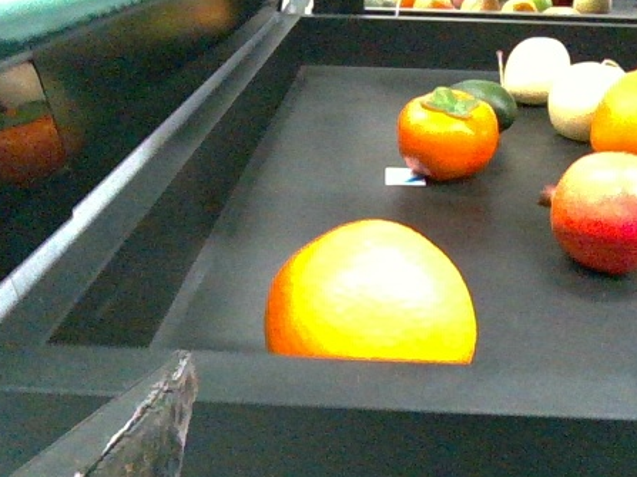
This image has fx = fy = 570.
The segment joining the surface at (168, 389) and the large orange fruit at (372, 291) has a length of 5.4 inches.
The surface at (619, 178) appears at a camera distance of 12.9 inches.
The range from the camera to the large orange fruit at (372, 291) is 8.7 inches.
